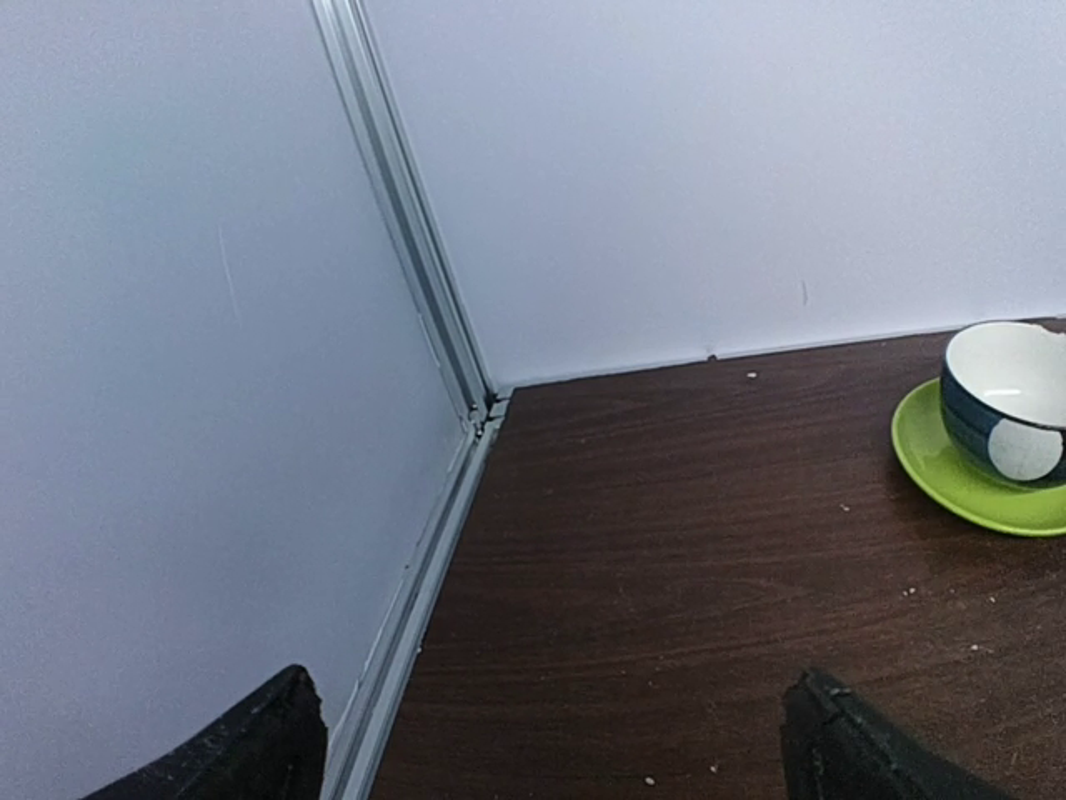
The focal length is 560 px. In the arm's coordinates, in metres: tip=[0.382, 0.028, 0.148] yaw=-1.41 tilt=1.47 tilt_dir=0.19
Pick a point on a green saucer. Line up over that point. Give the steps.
Green saucer: at (1020, 512)
Spot straight below the gripper: below the image
Offset right in the image ≈ 0.230 m
Offset up in the image ≈ 0.119 m
Image right, in the arm's axes = (cos(yaw), sin(yaw)) = (cos(-1.41), sin(-1.41)) = (0.160, -0.987)
Image up, in the arm's axes = (-sin(yaw), cos(yaw)) = (0.987, 0.160)
Move = offset right × image right + offset up × image up = 0.230 × (0.160, -0.987) + 0.119 × (0.987, 0.160) = (0.154, -0.208) m
New position = tip + move = (0.382, 0.028) + (0.154, -0.208) = (0.536, -0.180) m
Distance to move = √(0.154² + (-0.208)²) = 0.259 m
Lined up before moving (within 0.02 m)? 0.259 ≥ 0.02, so no
